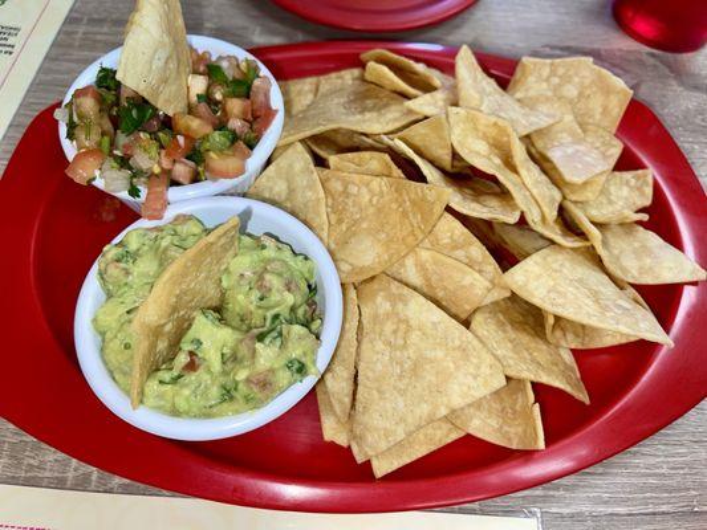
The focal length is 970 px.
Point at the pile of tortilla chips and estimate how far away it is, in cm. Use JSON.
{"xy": [433, 257], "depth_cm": 40.6}
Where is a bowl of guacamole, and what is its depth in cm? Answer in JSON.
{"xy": [218, 335], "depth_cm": 36.0}
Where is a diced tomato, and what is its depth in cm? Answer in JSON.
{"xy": [155, 196], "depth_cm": 39.2}
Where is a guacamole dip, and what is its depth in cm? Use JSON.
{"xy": [215, 335], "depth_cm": 36.1}
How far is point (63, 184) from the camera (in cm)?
43.9
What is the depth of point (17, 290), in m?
0.412
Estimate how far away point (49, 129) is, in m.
0.445
